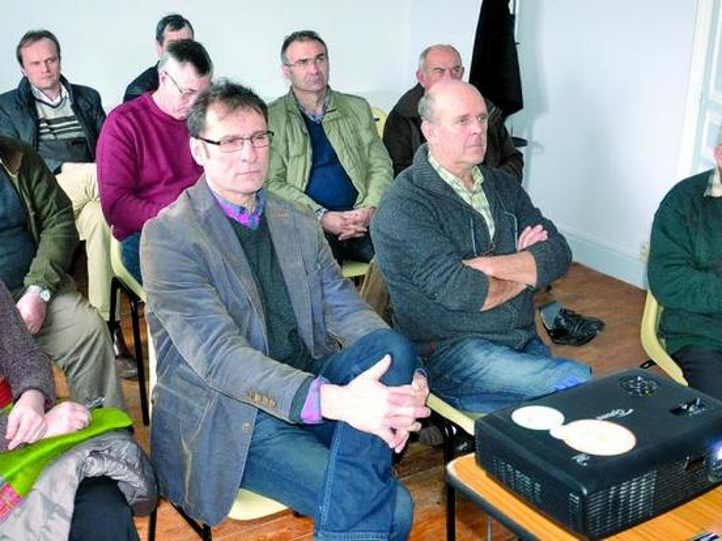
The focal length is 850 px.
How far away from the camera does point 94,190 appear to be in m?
3.55

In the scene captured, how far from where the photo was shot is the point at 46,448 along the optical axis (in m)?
1.56

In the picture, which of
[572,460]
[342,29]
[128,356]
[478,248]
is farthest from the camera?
[342,29]

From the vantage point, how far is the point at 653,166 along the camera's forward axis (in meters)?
4.10

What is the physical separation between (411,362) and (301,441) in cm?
29

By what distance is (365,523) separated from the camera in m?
1.63

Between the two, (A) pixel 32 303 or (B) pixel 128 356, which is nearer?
(A) pixel 32 303

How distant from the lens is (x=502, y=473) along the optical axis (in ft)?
4.48

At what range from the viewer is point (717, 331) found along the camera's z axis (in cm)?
238

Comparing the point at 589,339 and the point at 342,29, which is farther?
the point at 342,29

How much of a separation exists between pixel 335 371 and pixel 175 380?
1.14 feet

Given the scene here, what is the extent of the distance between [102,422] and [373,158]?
6.60 ft

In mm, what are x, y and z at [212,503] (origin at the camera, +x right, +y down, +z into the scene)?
(-304, 478, 1724)

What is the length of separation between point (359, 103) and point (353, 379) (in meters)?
1.97

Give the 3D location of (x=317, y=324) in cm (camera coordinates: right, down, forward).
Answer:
(-10, 13, 202)

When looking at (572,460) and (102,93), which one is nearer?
(572,460)

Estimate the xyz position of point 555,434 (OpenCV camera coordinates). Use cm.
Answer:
(30, 26, 134)

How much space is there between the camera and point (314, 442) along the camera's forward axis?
1792 mm

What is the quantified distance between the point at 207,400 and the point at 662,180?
297 cm

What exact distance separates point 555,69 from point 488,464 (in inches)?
139

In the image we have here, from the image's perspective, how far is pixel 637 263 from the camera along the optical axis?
4270mm

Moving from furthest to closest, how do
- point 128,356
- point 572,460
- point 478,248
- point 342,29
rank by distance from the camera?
point 342,29 → point 128,356 → point 478,248 → point 572,460

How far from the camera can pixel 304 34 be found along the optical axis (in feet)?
11.1
